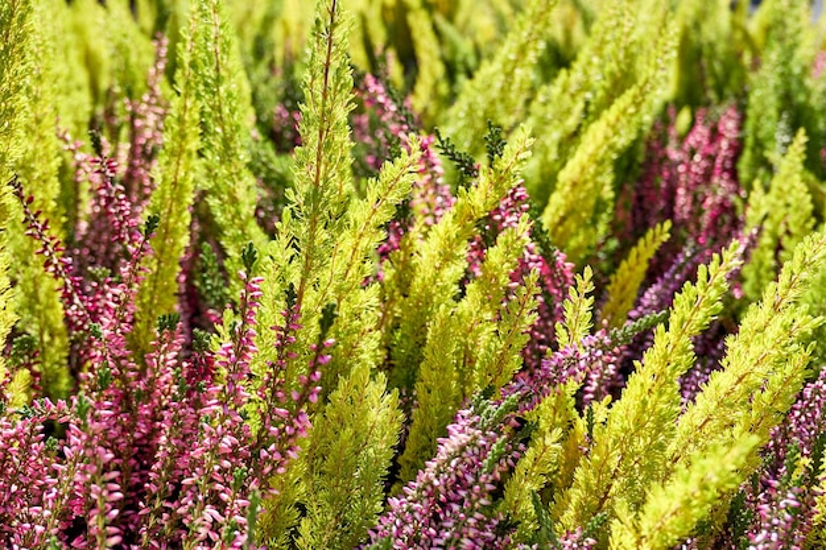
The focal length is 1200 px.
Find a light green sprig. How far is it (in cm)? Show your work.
Pixel: (170, 197)
Edge pixels: (141, 355), (194, 17)
Apparent size = √((194 − 141)² + (355 − 17)²) = 342 px
Physical size ≈ 12.0 cm
Depth = focal length × physical size ÷ apparent size = 1200 × 12.0 ÷ 342 = 42.1 cm
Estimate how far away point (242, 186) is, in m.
0.43
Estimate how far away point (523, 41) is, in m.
0.53
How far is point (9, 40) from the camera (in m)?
0.37
